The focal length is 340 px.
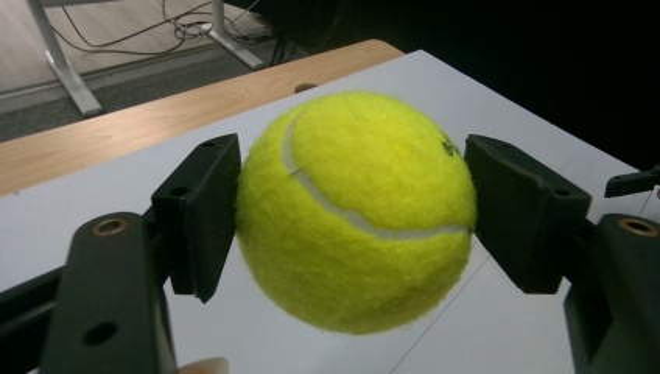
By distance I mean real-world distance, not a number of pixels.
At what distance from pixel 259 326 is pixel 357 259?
0.204 meters

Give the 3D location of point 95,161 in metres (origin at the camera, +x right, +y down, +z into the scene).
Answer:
(-0.243, -0.027, 0.348)

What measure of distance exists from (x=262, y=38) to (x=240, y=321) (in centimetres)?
210.9

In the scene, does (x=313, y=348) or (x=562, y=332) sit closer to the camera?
(x=313, y=348)

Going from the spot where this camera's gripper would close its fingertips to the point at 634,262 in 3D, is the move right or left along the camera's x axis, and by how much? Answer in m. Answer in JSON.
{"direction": "right", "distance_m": 0.045}

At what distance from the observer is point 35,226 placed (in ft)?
0.868

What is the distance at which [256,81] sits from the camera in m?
0.500

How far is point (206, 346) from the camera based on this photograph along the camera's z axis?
0.736 feet

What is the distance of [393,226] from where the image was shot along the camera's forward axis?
6.2cm

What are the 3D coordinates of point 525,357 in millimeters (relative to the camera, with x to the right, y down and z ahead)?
(149, 130, 256)

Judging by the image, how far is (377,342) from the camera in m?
0.244

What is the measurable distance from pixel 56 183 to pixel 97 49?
73.02 inches

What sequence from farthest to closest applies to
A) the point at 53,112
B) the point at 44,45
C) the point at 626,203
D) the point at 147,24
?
1. the point at 147,24
2. the point at 44,45
3. the point at 53,112
4. the point at 626,203

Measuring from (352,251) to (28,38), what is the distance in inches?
91.97

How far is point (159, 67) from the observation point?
1705 millimetres

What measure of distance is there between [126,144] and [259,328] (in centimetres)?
26.4

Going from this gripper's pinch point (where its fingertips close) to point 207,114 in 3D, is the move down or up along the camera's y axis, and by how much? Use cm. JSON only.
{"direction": "up", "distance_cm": 8.8}

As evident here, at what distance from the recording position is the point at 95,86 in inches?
59.45

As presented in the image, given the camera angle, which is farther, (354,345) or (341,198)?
(354,345)

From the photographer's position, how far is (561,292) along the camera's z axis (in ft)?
0.993

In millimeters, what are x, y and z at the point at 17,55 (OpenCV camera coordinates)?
(-1451, -613, 1563)

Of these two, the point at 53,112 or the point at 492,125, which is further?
the point at 53,112

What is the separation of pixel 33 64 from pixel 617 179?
211.5 cm

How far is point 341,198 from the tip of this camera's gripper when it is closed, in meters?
0.046

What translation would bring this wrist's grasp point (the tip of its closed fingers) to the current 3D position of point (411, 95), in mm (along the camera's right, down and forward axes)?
(116, -130, 391)

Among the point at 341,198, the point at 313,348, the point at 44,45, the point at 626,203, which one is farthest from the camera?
the point at 44,45

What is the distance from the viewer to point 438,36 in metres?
1.335
